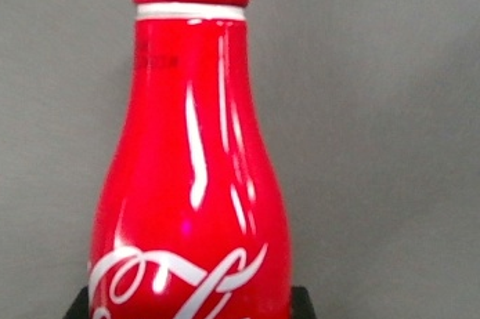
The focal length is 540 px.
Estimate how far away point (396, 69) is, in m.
0.21
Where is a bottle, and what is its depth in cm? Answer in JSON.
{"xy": [191, 247], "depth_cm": 10.9}
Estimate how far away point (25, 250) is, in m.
0.21
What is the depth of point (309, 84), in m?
0.20
